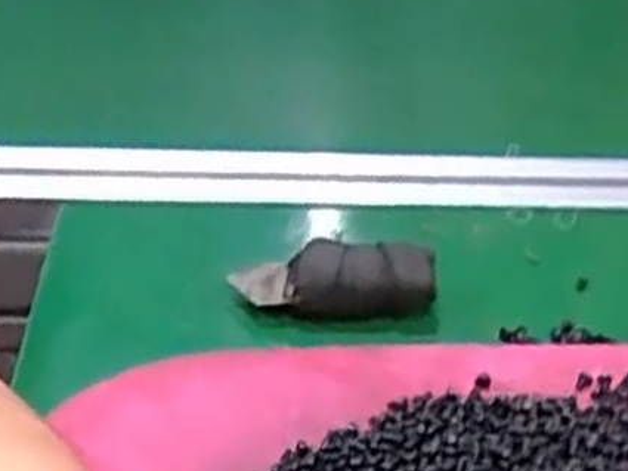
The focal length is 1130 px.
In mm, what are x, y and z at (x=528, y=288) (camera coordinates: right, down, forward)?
(81, 20, 427)

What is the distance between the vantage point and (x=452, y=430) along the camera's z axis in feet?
1.104

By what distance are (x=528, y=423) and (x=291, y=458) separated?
0.071 metres

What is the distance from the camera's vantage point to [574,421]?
13.40 inches

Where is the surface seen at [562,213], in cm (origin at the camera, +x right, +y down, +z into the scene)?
(10.2, -0.9, 46.6)

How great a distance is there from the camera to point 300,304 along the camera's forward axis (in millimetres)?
402

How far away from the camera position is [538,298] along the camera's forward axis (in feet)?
1.396

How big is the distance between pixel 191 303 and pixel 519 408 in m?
0.131

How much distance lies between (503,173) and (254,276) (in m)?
0.142

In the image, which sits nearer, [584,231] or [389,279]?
[389,279]

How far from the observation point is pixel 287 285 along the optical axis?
40.1 centimetres

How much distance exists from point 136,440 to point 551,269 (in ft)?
0.586

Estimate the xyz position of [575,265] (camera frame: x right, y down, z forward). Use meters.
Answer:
(0.100, 0.011, 0.431)

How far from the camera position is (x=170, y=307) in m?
0.411

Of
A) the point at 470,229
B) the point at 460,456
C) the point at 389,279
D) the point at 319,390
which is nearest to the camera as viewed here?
the point at 460,456

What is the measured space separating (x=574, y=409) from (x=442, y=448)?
0.154ft

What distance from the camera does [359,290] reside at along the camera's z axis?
0.402 metres

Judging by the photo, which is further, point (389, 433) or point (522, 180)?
point (522, 180)

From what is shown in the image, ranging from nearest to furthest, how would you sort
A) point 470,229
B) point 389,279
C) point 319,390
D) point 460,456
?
point 460,456 → point 319,390 → point 389,279 → point 470,229

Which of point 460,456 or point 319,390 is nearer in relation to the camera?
point 460,456

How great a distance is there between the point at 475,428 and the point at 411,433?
0.019m

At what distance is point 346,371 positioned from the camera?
0.371 meters

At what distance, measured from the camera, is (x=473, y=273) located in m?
0.434
